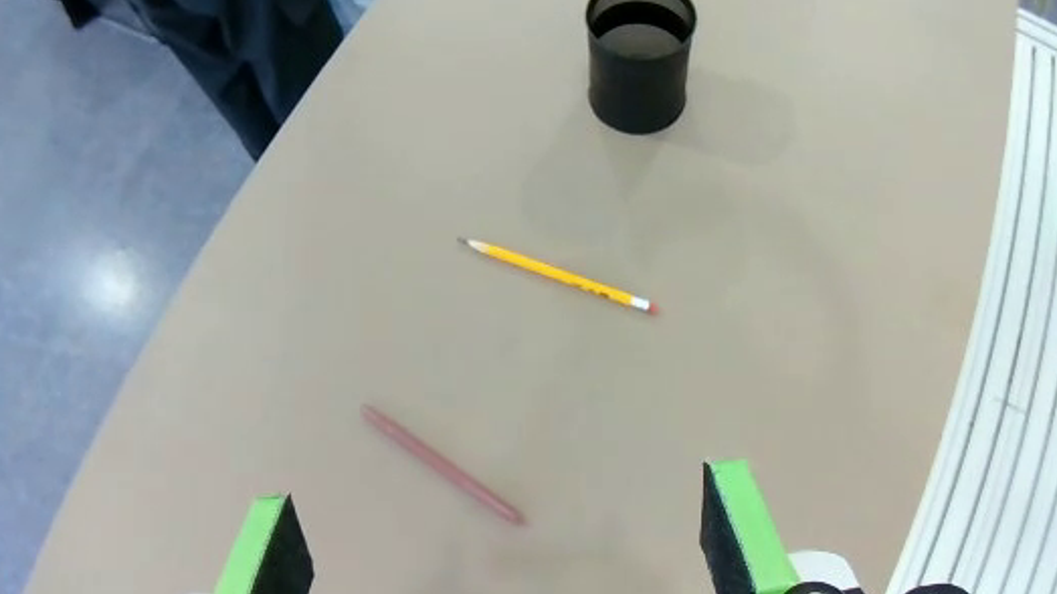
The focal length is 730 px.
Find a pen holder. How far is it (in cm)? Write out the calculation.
Position in the image: (639, 17)
Edge pixels: (591, 54), (688, 54)
Size in the image = 688 - 591 = 97 px
Real size ~ 7.1 cm
Distance from the camera = focal length * real size / size in the image = 730 * 7.1 / 97 = 53.4 cm
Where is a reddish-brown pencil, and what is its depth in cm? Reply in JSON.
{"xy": [433, 459], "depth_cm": 51.0}
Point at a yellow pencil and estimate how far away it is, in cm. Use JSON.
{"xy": [500, 253], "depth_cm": 56.0}
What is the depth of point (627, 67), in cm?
50.6
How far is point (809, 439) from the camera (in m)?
0.479
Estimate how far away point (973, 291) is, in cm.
49.5
